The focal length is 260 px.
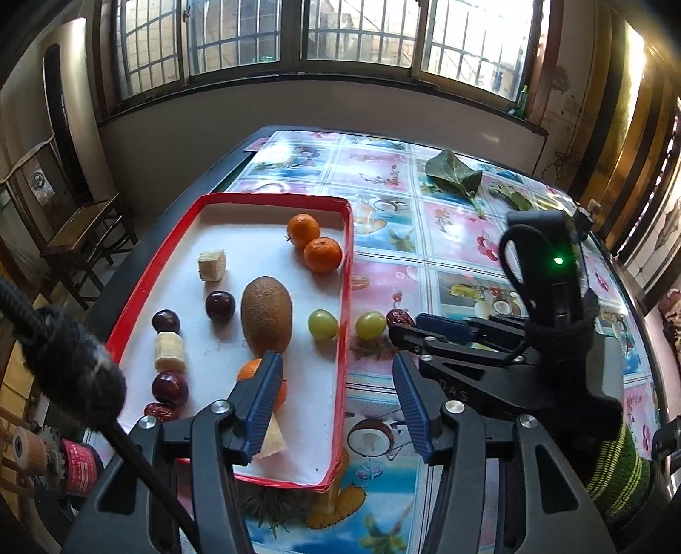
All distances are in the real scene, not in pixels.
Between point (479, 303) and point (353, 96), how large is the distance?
112.1 cm

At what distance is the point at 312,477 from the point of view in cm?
14.0

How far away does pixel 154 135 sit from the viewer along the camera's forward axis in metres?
1.045

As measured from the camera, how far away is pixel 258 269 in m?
0.252

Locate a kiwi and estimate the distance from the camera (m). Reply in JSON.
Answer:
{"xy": [266, 315], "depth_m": 0.173}

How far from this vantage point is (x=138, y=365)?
172 millimetres

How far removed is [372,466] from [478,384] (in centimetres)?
10.0

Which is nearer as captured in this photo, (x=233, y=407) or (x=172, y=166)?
(x=233, y=407)

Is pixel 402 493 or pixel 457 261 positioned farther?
pixel 457 261

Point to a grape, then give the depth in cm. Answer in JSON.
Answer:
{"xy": [323, 324], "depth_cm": 19.7}

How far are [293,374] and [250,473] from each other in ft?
0.269

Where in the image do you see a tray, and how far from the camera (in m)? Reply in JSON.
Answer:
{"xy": [204, 204], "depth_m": 0.299}

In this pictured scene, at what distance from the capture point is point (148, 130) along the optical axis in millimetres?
1016

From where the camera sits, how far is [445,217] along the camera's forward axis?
33.6cm

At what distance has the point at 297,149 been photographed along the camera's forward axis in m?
0.443

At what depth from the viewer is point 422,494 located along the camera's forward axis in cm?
13.3

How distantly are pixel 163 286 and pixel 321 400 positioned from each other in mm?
193

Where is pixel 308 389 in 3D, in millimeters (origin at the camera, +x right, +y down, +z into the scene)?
(-21, 73, 180)

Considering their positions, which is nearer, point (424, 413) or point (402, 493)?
point (424, 413)

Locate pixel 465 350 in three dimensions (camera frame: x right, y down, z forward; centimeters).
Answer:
(7.1, 3.5, 13.2)
